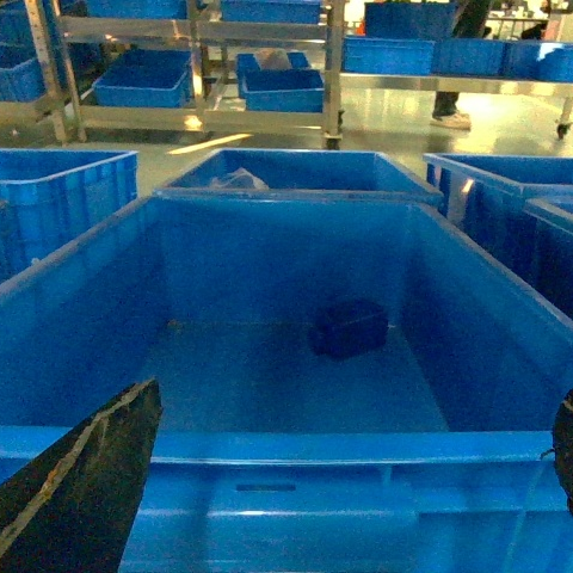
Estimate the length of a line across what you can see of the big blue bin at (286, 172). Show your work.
Real span ≈ 35.0 cm
Opposite edges: (188, 167), (421, 179)
Apparent span = √((421 - 188)² + (179 - 167)²) = 233 px
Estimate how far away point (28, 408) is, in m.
0.288
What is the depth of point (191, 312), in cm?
58.8
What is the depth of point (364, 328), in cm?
52.4
